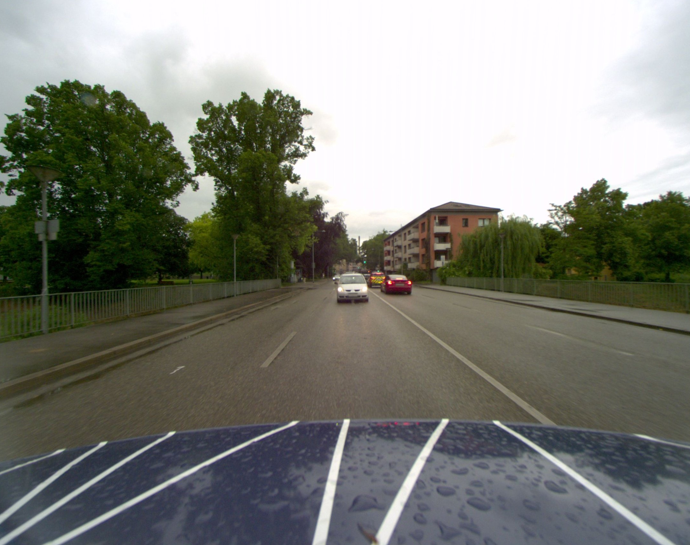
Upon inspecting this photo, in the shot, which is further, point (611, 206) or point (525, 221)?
point (611, 206)

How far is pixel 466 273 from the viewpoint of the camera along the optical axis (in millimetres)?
33148

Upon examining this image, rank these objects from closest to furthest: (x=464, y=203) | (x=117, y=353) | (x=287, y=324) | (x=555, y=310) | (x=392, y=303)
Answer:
(x=117, y=353) < (x=287, y=324) < (x=555, y=310) < (x=392, y=303) < (x=464, y=203)

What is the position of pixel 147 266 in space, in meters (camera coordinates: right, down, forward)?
(-19.51, -0.54, 28.91)

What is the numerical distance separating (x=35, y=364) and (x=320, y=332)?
5.80 metres

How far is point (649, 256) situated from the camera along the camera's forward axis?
37498mm

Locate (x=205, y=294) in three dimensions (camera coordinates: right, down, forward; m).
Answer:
(-7.53, 1.20, 15.79)

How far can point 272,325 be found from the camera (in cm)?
957

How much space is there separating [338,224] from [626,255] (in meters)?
42.1

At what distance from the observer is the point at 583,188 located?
38.6m

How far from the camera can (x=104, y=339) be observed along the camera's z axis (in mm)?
7548

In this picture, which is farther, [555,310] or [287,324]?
[555,310]

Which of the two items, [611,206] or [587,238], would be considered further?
[587,238]

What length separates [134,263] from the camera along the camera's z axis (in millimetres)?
28784

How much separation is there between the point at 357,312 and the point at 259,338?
511cm

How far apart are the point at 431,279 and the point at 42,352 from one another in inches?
1846

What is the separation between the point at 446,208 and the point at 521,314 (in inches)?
1516

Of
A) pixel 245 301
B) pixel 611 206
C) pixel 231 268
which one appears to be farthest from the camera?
pixel 611 206

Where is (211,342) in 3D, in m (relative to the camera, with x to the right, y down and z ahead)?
(-3.39, 1.77, 7.39)

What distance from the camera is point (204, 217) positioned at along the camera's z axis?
174ft

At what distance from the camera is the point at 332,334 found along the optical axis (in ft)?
26.0

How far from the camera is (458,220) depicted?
4709 cm

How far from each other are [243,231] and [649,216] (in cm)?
5398
